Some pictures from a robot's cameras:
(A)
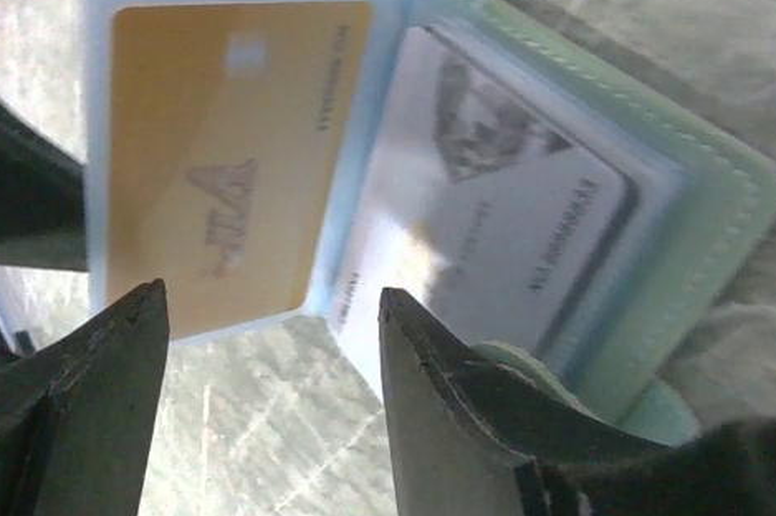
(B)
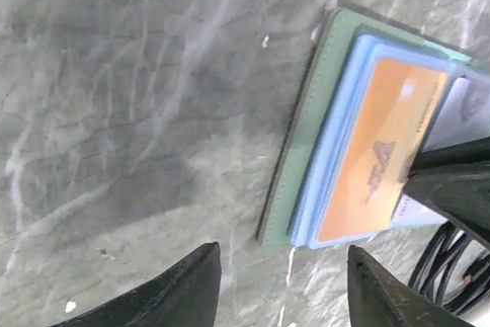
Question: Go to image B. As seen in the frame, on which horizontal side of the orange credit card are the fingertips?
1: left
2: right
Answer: 1

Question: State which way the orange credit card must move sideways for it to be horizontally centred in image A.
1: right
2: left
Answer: 1

